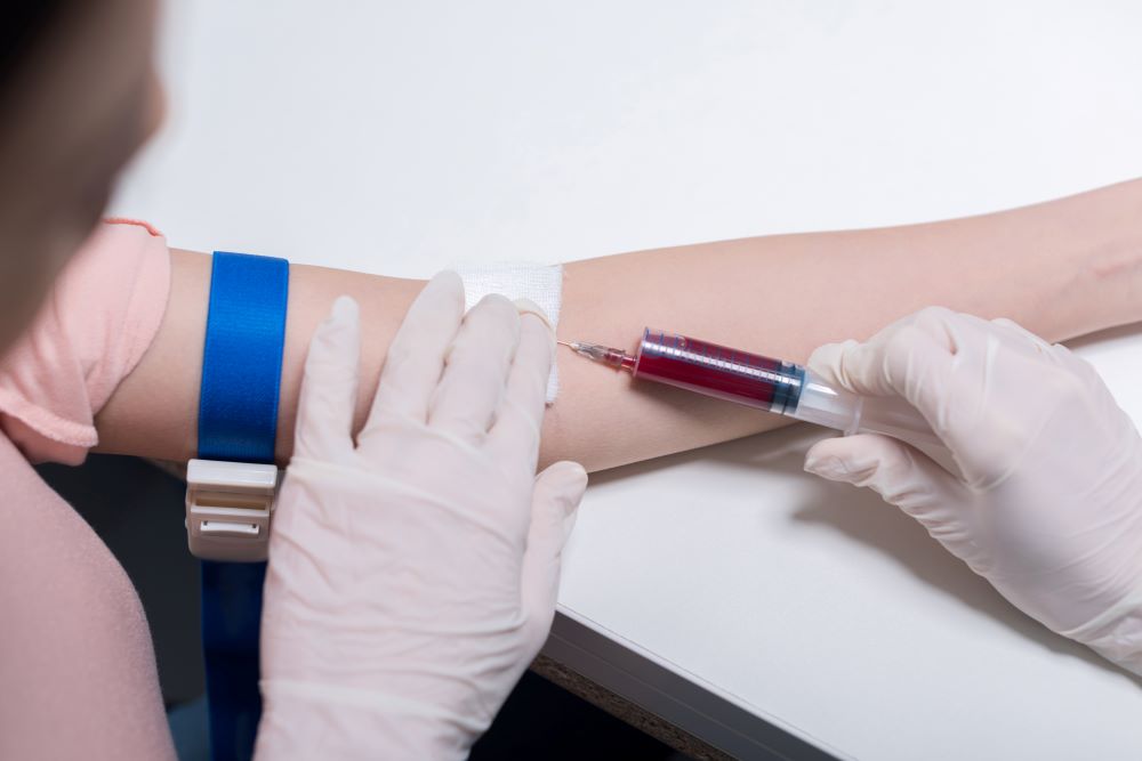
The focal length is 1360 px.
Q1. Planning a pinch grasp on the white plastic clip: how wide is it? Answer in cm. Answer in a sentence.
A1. That'd be about 2.8 cm.

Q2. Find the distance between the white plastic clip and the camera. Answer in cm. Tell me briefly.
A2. 44.8 cm from the camera.

